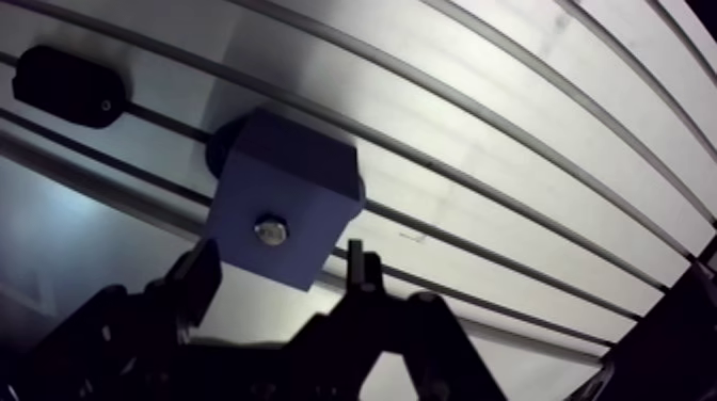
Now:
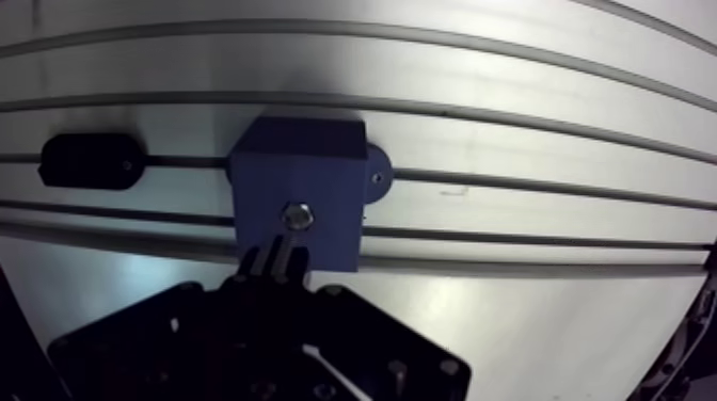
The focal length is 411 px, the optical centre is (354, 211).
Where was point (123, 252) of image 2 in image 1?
[71, 188]
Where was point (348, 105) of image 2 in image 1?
[347, 126]
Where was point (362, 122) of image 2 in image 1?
[354, 148]
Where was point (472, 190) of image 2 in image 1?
[427, 239]
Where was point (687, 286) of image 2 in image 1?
[580, 372]
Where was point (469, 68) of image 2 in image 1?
[471, 135]
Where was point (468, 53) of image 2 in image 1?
[476, 122]
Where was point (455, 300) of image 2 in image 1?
hidden
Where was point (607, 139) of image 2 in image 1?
[561, 232]
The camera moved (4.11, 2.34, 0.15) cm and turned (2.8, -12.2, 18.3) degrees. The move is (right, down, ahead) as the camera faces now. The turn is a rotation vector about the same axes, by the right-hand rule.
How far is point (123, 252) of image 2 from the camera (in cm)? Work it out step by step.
Same point in image 1: (71, 188)
Lens distortion: too large to triangulate
Depth ≈ 31.3 cm
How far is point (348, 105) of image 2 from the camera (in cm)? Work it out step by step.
Same point in image 1: (347, 126)
Lens distortion: small
With the camera's turn undone = (347, 126) rotated by (-2.8, 12.2, -18.3) degrees = (410, 138)
Disparity in x = 410 - 348 = 62 px
Pixels from centre = 410 - 354 = 56 px
Depth = (focal length * move right - pixels from centre * move ahead) / disparity = (411 * 4.11 - 56 * 0.15) / 62 = (1689.21 - 8.4) / 62 = 1680.81 / 62 = 27.1 cm
